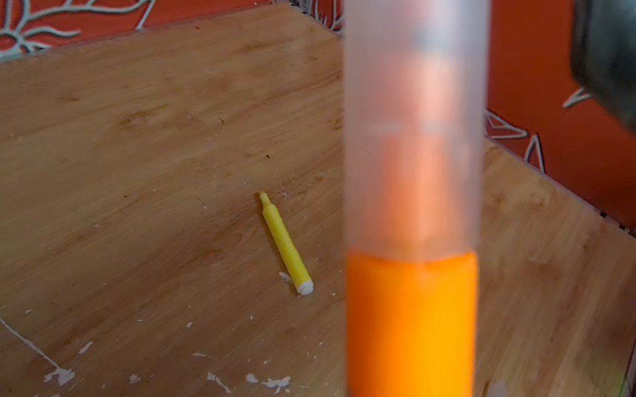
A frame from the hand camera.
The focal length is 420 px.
> Tell me the distance between the spot at [312, 348] and the yellow pen near [285, 245].
9.5 centimeters
> Determine whether the spot at [174, 381] is positioned farther from the camera than the yellow pen near [285, 245]. Answer yes or no.
no
> How far from the camera would you say the spot at [225, 39] is?
66.5 centimeters
> what's the gap in depth from the spot at [312, 348] to the spot at [152, 48]
26.1 centimeters
> Which one is closer to the lens, the spot at [299, 94] or the spot at [36, 288], in this image?
the spot at [36, 288]
> Looking at this photo, what's the depth of the spot at [311, 342]?
36.0 centimeters
